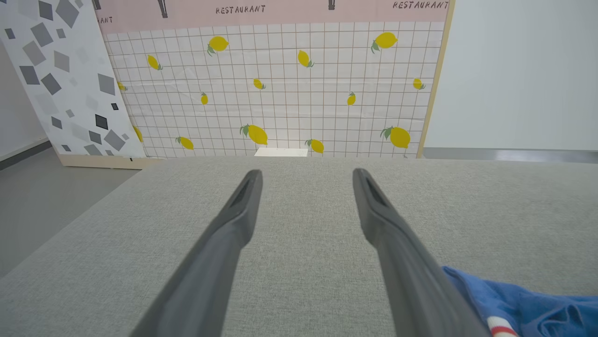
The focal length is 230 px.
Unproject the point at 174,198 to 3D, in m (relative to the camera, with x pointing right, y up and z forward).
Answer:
(-0.195, -0.060, 0.363)

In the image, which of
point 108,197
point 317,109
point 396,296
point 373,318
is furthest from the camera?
point 317,109

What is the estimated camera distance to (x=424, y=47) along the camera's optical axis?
77.5 cm

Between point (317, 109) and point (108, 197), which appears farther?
point (317, 109)

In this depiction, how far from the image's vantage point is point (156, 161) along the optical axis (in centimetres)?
114.3

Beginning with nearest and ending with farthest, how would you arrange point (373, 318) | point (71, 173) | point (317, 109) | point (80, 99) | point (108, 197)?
1. point (373, 318)
2. point (108, 197)
3. point (317, 109)
4. point (80, 99)
5. point (71, 173)

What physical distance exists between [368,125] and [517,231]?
2.316 feet

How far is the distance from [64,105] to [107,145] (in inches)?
10.23

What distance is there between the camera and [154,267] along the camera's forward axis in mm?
246

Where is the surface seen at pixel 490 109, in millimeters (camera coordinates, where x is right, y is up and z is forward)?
(876, 229, 1000)

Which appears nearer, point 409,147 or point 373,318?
point 373,318

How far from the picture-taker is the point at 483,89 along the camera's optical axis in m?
0.963

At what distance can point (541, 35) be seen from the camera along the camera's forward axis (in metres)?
0.841

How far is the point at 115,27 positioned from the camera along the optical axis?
850 millimetres

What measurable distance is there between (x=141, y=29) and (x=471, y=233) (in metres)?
1.143

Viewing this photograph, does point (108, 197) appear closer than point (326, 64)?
Yes

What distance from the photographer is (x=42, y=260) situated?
0.865ft

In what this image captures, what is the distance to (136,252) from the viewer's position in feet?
0.873

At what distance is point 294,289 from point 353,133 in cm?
80.8

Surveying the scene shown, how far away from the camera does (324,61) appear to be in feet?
2.728

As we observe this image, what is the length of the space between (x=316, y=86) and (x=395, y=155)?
444 mm

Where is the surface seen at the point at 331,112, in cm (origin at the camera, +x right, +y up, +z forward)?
(13.8, 19.5, 92.1)

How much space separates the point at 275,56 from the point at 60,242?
0.777 m
